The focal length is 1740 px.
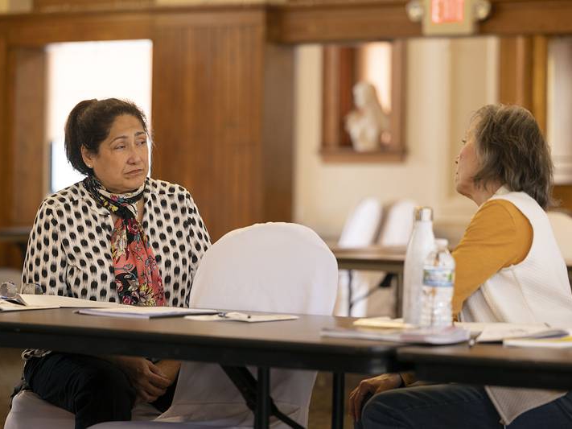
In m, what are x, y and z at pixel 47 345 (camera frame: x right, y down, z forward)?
(-0.47, 0.26, 3.45)

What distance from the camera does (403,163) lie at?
57.2 feet

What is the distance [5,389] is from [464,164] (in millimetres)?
4940

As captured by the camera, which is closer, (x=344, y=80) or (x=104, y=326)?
(x=104, y=326)

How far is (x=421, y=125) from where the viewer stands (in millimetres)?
17279

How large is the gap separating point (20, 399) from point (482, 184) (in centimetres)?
129

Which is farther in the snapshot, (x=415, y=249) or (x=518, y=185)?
(x=518, y=185)

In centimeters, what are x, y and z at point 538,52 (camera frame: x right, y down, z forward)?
(219, -140, 1513)

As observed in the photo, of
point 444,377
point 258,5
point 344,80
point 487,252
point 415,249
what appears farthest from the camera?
point 344,80

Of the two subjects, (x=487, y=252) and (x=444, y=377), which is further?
(x=487, y=252)

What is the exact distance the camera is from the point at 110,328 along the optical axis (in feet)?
11.0

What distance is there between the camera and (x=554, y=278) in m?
4.05

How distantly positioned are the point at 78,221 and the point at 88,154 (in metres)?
0.36

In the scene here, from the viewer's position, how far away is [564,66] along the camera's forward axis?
15.2 metres

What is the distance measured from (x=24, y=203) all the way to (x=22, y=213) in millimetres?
89

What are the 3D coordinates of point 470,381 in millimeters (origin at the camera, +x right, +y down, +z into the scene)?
(302, 274, 2853)

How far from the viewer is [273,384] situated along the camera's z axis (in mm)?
4021

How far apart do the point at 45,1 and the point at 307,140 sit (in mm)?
5177

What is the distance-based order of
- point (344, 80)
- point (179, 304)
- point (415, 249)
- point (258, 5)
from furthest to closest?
point (344, 80) → point (258, 5) → point (179, 304) → point (415, 249)

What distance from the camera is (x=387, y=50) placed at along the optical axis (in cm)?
1796

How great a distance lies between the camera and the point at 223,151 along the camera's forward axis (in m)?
12.6

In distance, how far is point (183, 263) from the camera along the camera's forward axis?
5.14 m

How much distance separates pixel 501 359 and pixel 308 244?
4.94 ft
